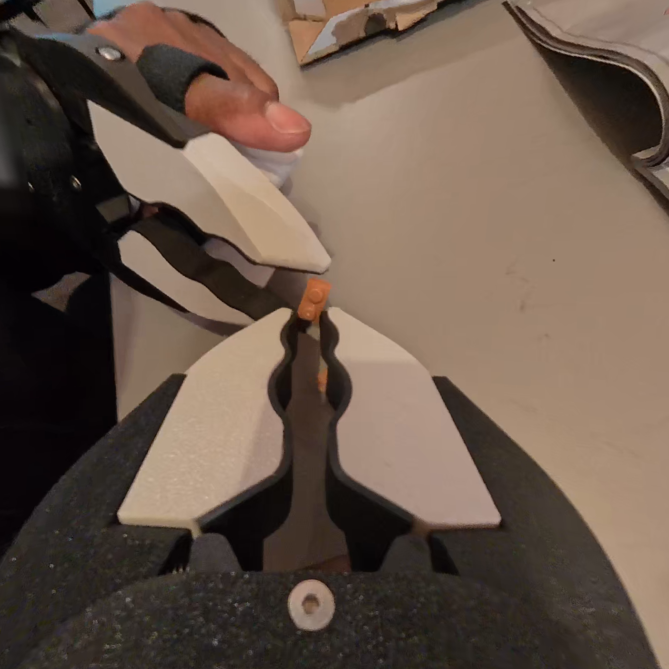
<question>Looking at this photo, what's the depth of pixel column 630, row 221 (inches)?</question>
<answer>7.4</answer>
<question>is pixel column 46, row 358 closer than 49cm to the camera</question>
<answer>Yes</answer>
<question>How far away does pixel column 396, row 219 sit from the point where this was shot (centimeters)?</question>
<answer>22.0</answer>
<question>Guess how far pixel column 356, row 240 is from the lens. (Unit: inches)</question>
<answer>8.7</answer>
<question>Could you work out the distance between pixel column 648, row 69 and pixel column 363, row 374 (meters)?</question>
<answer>0.188</answer>
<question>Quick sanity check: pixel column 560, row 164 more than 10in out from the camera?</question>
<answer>No</answer>
